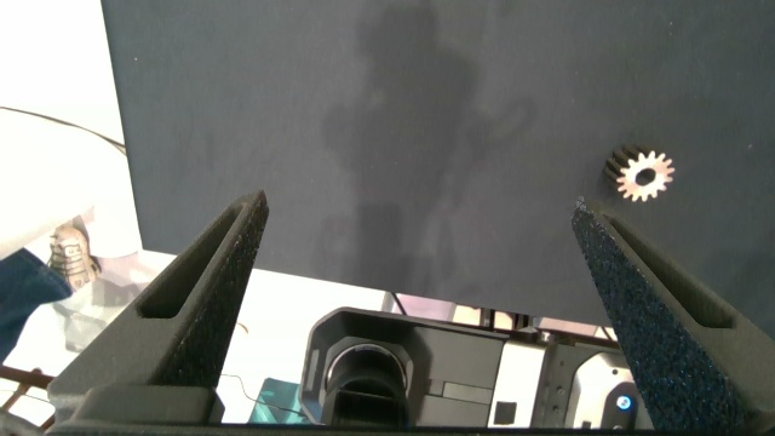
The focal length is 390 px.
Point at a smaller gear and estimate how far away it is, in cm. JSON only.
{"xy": [638, 170], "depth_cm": 30.4}
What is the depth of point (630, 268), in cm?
9.3
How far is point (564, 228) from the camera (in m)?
0.358
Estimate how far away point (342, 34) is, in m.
0.293
